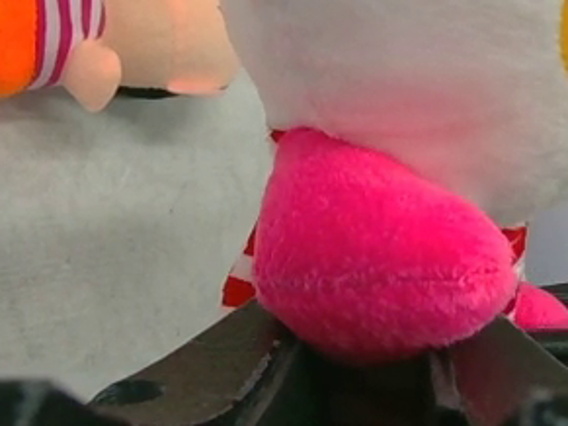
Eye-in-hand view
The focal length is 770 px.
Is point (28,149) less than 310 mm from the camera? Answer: No.
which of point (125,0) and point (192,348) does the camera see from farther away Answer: Point (125,0).
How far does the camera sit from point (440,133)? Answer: 92 mm.
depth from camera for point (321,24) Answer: 85 mm.
